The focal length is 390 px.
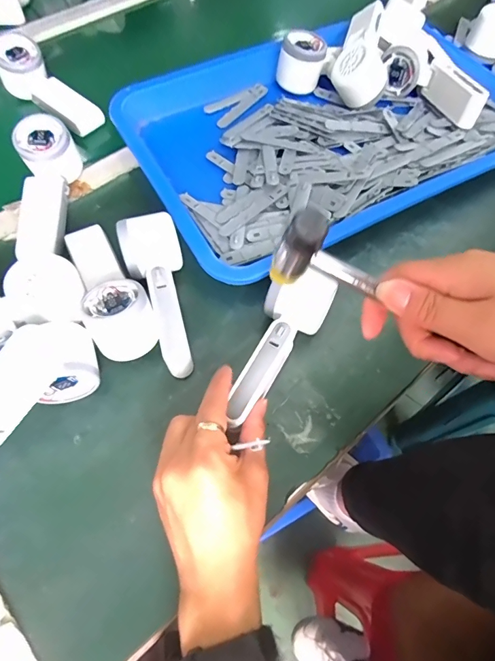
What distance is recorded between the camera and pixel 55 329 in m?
0.340

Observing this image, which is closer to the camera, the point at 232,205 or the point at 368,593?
the point at 232,205

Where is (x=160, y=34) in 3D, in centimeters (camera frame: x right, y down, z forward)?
(-29.3, -99.3, 138.8)

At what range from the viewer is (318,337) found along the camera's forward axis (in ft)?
1.242

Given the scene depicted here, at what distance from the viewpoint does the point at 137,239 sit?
0.390m

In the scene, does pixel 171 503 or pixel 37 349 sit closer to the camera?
pixel 171 503

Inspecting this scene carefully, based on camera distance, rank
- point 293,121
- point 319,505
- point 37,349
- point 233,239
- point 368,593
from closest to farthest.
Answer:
point 37,349 → point 233,239 → point 293,121 → point 319,505 → point 368,593

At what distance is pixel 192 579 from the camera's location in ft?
0.839

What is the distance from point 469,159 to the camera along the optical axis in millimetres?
465

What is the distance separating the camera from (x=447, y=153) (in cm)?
47.6

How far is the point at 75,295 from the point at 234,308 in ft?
0.481

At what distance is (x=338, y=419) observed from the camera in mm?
348

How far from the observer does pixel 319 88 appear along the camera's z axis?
56.9cm

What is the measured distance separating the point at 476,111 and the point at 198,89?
357 mm

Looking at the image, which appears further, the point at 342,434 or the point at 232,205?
the point at 232,205

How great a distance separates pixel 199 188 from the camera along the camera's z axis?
0.492m

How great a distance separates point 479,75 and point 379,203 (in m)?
0.280

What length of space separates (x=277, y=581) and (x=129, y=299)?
878 mm

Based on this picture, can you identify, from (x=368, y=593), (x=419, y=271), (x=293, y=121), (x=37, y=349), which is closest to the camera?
(x=419, y=271)

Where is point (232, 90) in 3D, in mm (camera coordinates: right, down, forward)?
(-21, -335, 574)

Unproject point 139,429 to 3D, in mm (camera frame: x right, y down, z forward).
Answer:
(-97, 89, 351)

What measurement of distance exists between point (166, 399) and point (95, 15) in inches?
28.00

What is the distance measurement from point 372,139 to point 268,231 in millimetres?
208
